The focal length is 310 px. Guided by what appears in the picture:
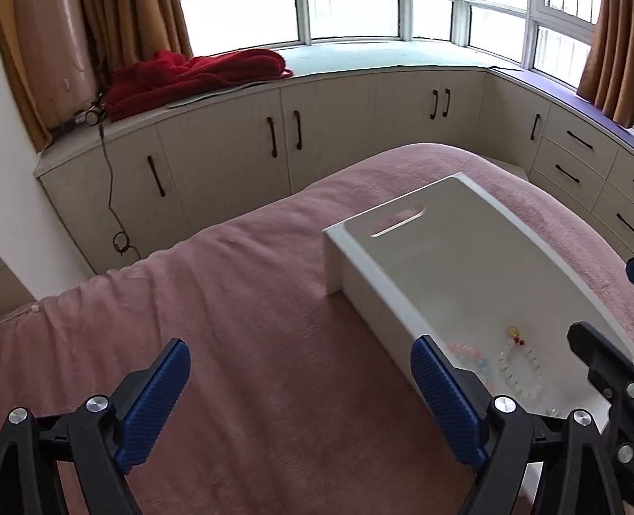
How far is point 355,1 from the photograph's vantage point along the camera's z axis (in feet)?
4.000

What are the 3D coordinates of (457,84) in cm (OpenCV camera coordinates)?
(60.5, -72.8, 107.3)

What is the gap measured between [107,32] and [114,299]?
3.010 feet

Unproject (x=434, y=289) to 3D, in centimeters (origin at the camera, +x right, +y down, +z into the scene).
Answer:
(13.7, 3.7, 34.3)

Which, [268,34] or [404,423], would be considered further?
[268,34]

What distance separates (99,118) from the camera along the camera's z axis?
671 mm

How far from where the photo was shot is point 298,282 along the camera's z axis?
1.150ft

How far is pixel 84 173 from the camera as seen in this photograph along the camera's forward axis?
2.021 feet

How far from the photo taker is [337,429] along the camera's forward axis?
0.247 meters

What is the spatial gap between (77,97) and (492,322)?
1.087 m

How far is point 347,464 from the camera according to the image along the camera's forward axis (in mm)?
225

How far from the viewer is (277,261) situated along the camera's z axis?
372mm

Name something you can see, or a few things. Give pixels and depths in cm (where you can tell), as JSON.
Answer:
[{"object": "pink bedspread", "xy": [244, 313], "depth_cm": 32.7}, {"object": "bracelets", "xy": [519, 366]}, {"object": "tray", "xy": [457, 263], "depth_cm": 35.5}]

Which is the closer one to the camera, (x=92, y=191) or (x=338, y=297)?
(x=338, y=297)

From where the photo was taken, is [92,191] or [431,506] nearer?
[431,506]

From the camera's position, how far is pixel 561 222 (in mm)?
368

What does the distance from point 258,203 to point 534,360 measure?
2.898 feet

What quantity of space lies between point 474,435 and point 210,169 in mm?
882
